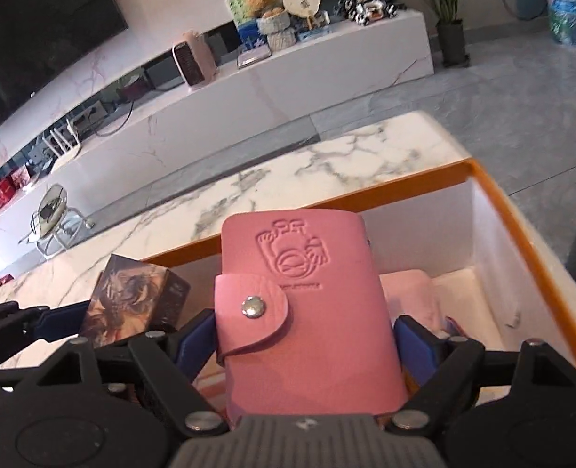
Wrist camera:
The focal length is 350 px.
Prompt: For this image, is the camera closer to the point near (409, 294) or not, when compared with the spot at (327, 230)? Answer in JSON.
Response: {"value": false}

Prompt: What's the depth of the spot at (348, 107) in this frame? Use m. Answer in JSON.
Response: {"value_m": 1.41}

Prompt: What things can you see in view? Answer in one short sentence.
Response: I can see a pink case with a snap flap, an open box with brown edges, a small patterned box, a marble-look surface, black gripper fingers and a shelf of assorted items.

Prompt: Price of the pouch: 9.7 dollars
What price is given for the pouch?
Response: 9.7 dollars

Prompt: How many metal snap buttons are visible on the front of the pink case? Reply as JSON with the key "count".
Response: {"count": 1}

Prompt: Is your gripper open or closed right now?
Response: Partly open, around the pink case

